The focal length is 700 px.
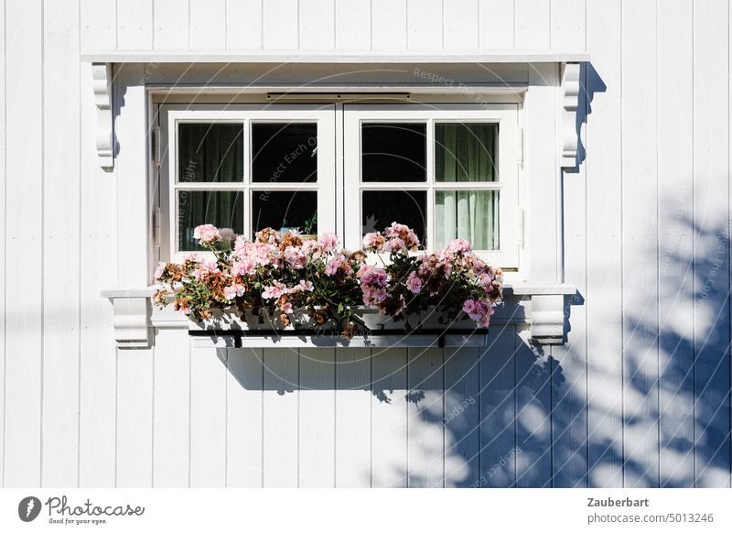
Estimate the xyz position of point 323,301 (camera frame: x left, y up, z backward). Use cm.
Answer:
(17, -14, -276)

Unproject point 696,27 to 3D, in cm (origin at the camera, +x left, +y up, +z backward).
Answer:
(-144, 104, -307)

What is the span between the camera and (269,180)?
10.2 ft

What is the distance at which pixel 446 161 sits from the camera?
3146 mm

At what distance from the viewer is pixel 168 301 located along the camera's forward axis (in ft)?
9.77

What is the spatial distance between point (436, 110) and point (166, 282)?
1.38 m

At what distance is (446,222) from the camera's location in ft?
10.3

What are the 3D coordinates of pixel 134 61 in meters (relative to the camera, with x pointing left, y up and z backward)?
(0.95, 0.84, -2.89)

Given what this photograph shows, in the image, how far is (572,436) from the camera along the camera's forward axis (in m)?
3.10

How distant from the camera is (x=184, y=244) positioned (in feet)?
10.3

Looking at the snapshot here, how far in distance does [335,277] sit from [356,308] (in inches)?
5.8

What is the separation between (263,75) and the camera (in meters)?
3.00

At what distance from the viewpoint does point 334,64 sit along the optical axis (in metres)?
2.99

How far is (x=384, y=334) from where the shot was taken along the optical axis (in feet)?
9.25

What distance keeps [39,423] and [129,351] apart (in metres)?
0.51

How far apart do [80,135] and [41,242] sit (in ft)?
1.60

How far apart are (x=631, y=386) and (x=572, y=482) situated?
499 mm

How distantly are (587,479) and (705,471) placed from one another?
1.75ft
